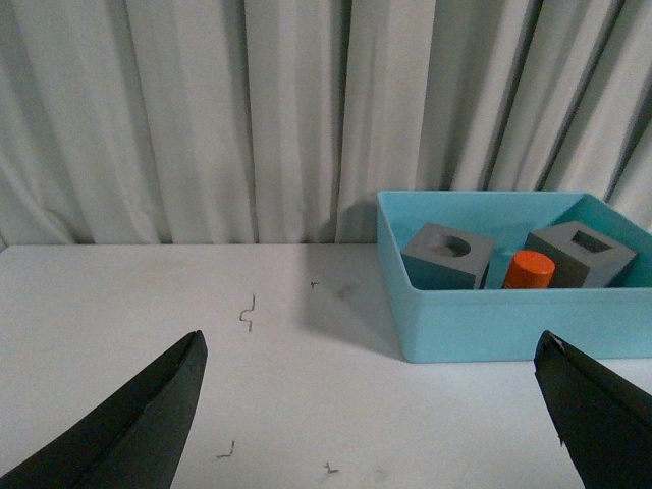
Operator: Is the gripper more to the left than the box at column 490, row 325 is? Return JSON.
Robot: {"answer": true}
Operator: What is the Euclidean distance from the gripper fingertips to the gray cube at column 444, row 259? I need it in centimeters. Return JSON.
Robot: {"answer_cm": 37.8}
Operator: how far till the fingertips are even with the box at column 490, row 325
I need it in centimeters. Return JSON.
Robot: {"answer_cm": 23.7}
